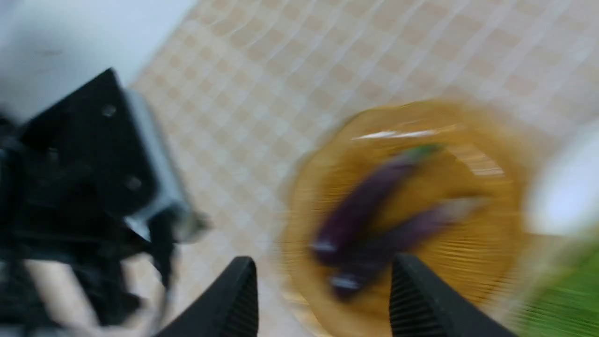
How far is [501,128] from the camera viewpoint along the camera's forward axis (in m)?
0.395

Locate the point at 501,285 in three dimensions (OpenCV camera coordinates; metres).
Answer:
(0.162, 0.092, 0.359)

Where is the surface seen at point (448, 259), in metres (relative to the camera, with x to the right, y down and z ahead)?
(0.124, 0.074, 0.378)

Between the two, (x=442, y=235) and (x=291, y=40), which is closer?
(x=442, y=235)

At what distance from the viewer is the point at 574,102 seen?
14.64 inches

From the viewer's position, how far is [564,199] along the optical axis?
1.141 ft

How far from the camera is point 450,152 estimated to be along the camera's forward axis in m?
0.413

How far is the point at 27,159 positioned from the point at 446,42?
395 mm

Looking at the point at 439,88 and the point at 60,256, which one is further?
the point at 439,88

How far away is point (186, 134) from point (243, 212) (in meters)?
0.179

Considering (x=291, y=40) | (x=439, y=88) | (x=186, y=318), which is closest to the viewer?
(x=186, y=318)

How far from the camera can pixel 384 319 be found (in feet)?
1.236

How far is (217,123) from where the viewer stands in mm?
604

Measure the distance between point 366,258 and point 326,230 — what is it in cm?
5.0

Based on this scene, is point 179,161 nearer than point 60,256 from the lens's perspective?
No

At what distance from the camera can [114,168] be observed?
205 mm

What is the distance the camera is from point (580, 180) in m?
0.346

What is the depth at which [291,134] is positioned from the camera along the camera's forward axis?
52.8 cm

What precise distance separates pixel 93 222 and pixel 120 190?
2.2cm

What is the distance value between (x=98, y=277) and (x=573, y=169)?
1.177ft

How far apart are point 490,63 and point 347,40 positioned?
0.175m

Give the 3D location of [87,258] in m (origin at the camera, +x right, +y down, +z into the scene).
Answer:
(-0.114, 0.042, 0.221)

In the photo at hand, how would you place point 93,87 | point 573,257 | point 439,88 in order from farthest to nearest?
1. point 439,88
2. point 573,257
3. point 93,87
